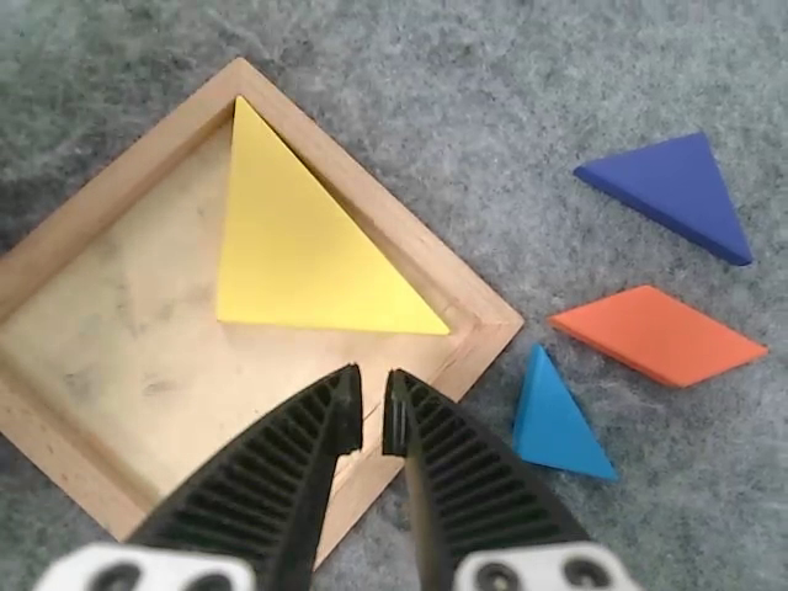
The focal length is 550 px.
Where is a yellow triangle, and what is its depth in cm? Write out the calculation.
Location: (302, 246)
Edge pixels: (222, 322), (347, 212)
Size in pixels = √((347 − 222)² + (322 − 212)²) = 167 px
Actual size ≈ 4.8 cm
Depth = focal length × actual size / size in pixels = 550 × 4.8 / 167 = 15.8 cm
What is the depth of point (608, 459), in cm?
17.8
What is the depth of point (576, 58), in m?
0.200
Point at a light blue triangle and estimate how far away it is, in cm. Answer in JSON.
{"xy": [554, 420], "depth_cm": 16.8}
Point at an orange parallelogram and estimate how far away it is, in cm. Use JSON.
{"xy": [659, 336], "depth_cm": 17.7}
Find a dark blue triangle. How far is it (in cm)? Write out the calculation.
Location: (671, 187)
Edge pixels: (658, 223), (706, 137)
Size in pixels = √((706 − 658)² + (223 − 137)²) = 98 px
Actual size ≈ 3.4 cm
Depth = focal length × actual size / size in pixels = 550 × 3.4 / 98 = 19.1 cm
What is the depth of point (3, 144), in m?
0.165
